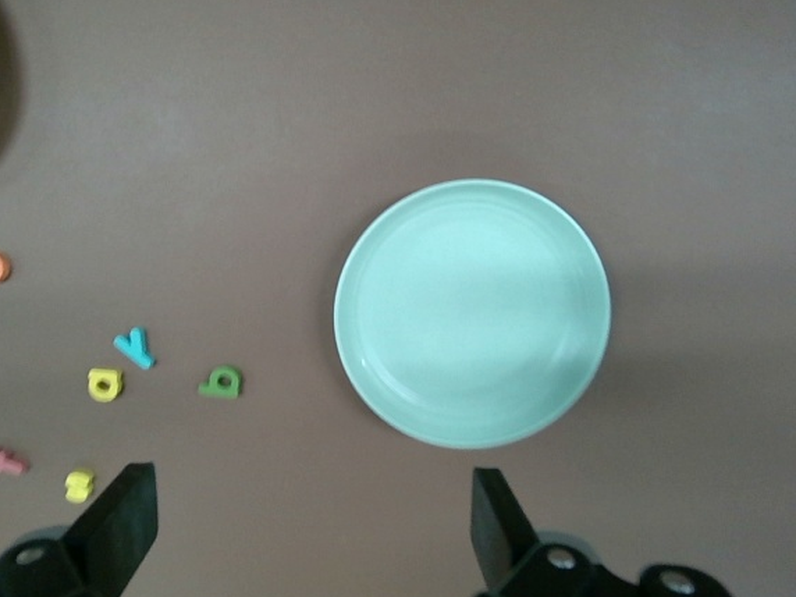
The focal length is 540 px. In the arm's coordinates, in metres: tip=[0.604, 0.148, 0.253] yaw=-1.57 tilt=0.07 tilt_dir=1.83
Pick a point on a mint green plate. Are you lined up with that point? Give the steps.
Mint green plate: at (472, 298)
Going straight down, the gripper lands at: (358, 319)
Error right in the picture ≈ 0.086 m
Error up in the picture ≈ 0.014 m
Picture right, in the arm's axes = (cos(yaw), sin(yaw)) = (cos(-1.57), sin(-1.57)) = (0.001, -1.000)
Picture up, in the arm's axes = (-sin(yaw), cos(yaw)) = (1.000, 0.001)
Move = error right * picture right + error up * picture up = 0.086 * (0.001, -1.000) + 0.014 * (1.000, 0.001) = (0.014, -0.086) m
Target = tip + move = (0.604, 0.148) + (0.014, -0.086) = (0.618, 0.062) m
Distance to move = sqrt(0.014^2 + (-0.086)^2) = 0.087 m
Lined up (within 0.02 m)? 0.087 >= 0.02, so no
